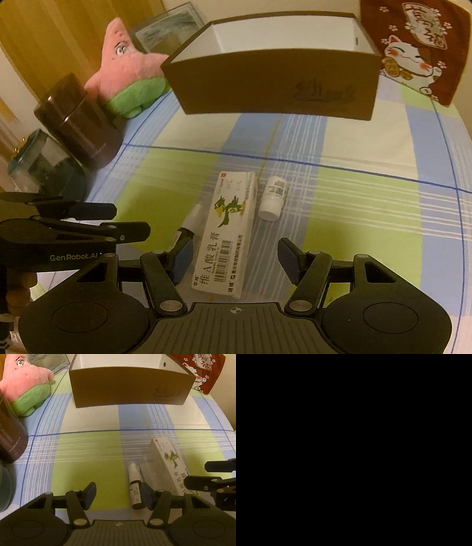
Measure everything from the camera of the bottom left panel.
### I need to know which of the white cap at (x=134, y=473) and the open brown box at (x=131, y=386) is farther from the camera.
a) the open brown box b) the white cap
a

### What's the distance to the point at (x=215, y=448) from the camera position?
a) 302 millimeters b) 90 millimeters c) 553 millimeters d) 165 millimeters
a

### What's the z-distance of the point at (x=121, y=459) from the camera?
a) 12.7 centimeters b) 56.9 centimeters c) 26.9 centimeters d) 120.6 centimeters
c

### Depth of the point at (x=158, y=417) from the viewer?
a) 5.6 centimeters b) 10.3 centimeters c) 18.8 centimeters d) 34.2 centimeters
d

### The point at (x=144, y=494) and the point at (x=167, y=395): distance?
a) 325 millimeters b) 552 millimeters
a

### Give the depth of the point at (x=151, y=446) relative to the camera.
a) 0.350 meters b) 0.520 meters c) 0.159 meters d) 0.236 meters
d

